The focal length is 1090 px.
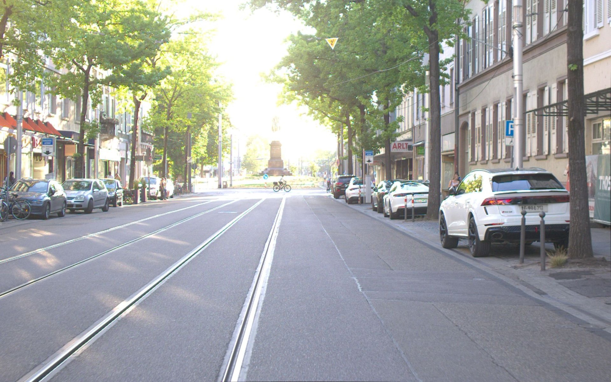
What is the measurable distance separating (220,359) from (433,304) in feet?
15.9

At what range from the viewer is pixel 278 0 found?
35502 mm

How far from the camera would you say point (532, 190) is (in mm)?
20427

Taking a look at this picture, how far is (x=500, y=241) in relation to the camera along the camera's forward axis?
67.5 ft

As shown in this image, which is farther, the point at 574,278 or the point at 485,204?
the point at 485,204

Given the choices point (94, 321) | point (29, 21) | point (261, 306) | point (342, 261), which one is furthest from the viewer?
point (29, 21)

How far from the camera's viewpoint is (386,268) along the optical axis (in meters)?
18.1

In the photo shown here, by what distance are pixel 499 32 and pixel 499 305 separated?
37156 mm

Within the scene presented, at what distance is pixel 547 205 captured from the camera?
20317 millimetres

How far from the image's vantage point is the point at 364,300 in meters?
13.3

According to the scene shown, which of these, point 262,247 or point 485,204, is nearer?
point 485,204

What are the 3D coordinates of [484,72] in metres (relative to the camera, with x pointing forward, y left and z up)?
(53.73, -8.93, 5.61)

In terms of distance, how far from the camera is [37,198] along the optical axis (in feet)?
125

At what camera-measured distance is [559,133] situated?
1477 inches

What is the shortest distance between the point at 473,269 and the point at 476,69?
37.6 meters

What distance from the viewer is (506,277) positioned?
1713cm

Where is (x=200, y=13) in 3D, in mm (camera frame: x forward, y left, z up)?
(70399, 6667, 11156)

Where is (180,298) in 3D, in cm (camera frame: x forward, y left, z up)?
(1353, 153, -137)

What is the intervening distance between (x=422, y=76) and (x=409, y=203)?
15.3 m

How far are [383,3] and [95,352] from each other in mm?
27349

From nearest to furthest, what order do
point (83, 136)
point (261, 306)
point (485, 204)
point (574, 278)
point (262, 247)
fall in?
point (261, 306)
point (574, 278)
point (485, 204)
point (262, 247)
point (83, 136)

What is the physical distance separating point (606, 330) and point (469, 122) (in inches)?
1850

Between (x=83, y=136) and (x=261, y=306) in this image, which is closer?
(x=261, y=306)
